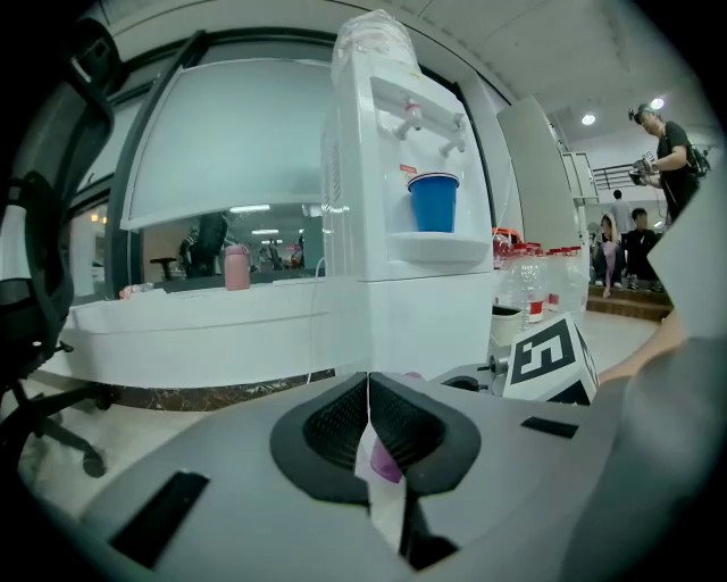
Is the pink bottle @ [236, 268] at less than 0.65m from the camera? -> yes
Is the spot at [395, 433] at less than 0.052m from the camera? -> no
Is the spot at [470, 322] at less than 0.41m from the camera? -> yes
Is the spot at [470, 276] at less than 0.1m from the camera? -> no
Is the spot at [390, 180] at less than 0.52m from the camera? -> yes
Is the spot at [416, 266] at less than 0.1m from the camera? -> no
